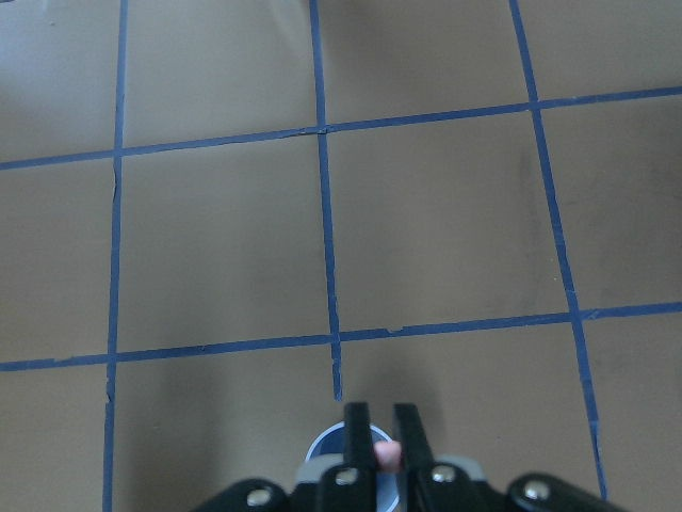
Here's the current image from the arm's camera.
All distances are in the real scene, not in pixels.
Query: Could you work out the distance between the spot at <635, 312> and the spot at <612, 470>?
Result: approximately 15.6 centimetres
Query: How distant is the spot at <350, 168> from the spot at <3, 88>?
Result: approximately 45.5 centimetres
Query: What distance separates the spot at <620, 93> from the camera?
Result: approximately 55.5 centimetres
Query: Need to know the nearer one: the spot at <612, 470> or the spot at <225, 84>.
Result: the spot at <612, 470>
